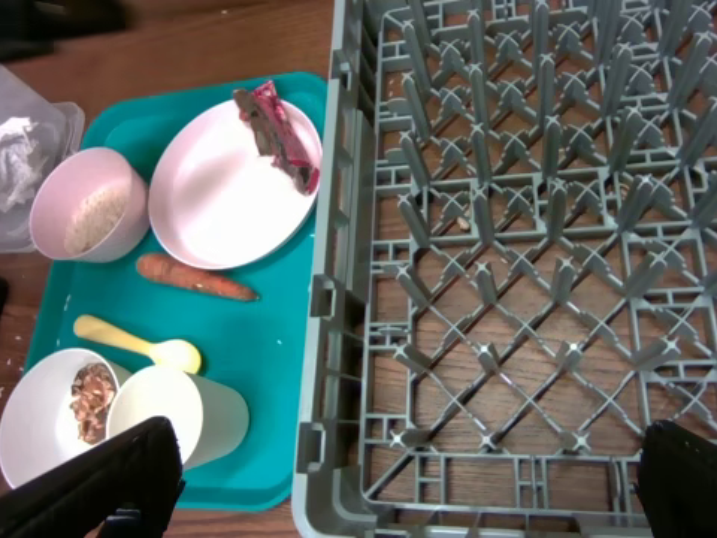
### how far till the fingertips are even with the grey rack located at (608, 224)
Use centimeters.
about 28.4 cm

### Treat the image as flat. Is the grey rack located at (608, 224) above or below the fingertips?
above

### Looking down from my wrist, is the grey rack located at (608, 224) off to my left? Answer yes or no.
no

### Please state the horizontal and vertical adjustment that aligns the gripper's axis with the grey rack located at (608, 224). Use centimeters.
right by 15.4 cm, then down by 5.5 cm

